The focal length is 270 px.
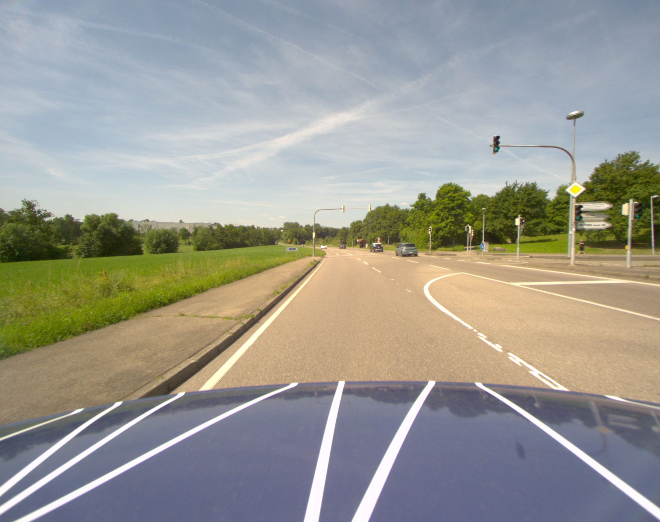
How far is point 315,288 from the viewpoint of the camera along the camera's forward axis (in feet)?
34.7

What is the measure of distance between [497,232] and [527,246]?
42.8 ft

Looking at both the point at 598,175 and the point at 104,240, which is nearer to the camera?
the point at 598,175

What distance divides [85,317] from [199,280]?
17.0 ft

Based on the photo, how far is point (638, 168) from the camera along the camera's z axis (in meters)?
32.2

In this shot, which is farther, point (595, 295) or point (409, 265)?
point (409, 265)

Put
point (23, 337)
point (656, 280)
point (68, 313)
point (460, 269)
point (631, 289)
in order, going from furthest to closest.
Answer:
point (460, 269) → point (656, 280) → point (631, 289) → point (68, 313) → point (23, 337)

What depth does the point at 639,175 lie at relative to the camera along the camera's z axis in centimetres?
3197

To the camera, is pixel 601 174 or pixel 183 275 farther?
pixel 601 174

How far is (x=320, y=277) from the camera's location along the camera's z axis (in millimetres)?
13821

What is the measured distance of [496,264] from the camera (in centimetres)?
1729

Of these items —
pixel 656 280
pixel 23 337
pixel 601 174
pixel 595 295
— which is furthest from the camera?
pixel 601 174

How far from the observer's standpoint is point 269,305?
23.5 ft

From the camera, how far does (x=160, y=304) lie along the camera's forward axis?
21.8 feet

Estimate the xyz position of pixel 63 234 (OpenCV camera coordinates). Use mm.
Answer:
(-65074, -6621, 68504)

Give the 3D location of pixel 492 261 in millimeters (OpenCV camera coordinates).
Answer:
(12322, 45, 19579)

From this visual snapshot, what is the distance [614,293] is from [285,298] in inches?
386

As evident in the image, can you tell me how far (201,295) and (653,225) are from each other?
56.0m

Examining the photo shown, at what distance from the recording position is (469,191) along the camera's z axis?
2229 inches

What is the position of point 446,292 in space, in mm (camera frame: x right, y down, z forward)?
(3836, 1017, 8574)

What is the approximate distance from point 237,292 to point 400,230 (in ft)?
194

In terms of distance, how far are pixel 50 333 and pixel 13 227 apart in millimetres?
83329

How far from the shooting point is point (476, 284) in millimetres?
9605
